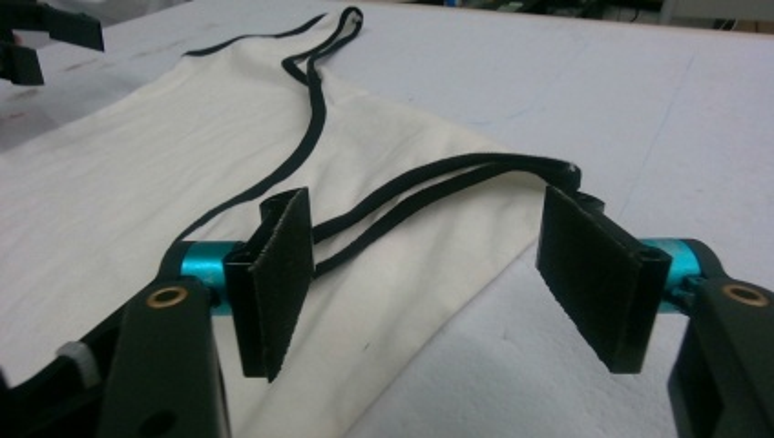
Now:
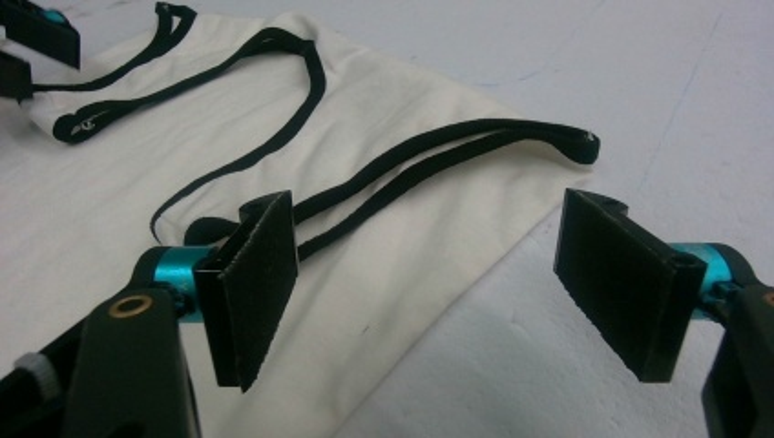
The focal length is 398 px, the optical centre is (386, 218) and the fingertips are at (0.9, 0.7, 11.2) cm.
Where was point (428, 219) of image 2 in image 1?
[424, 246]
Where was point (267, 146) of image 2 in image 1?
[275, 176]
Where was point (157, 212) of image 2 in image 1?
[176, 240]
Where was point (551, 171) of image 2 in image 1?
[537, 200]
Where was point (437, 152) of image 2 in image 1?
[432, 183]
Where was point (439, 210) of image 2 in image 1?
[434, 237]
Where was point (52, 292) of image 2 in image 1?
[75, 318]
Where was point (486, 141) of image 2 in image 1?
[476, 173]
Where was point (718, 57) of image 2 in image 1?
[691, 95]
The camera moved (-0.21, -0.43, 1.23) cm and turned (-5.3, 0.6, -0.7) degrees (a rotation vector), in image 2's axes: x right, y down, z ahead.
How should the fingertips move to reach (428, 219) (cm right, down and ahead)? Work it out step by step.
Match in image 1: (424, 246)
Lens distortion: small
With the camera's turn undone = (424, 246) rotated by (5.3, -0.6, 0.7) degrees = (420, 210)
Shift in y = 210 - 219 = -9 px, too small to triangulate
Estimated depth ≈ 15.5 cm
Right of the camera = (x - centre x) × depth / focal length = (428 - 386) × 15.5 / 398 = 1.6 cm
Down from the camera = (y - centre y) × depth / focal length = (219 - 218) × 15.5 / 398 = 0.0 cm
From the fingertips = (right, down, depth) - fingertips = (1.6, 0.0, 15.5) - (0.9, 0.7, 11.2) = (0.7, -0.7, 4.3) cm
Would the fingertips close on that exact spot? no
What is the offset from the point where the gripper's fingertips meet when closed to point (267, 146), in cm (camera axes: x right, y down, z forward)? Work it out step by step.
Match in image 1: (275, 176)
Lens distortion: small
With the camera's turn undone = (275, 176) rotated by (5.3, -0.6, 0.7) degrees = (270, 137)
Shift in y = 137 - 146 = -9 px, too small to triangulate
Estimated depth ≈ 19.9 cm
Right of the camera = (x - centre x) × depth / focal length = (267 - 386) × 19.9 / 398 = -6.0 cm
Down from the camera = (y - centre y) × depth / focal length = (146 - 218) × 19.9 / 398 = -3.6 cm
From the fingertips = (right, down, depth) - fingertips = (-6.0, -3.6, 19.9) - (0.9, 0.7, 11.2) = (-6.9, -4.3, 8.7) cm
Would the fingertips close on that exact spot? no
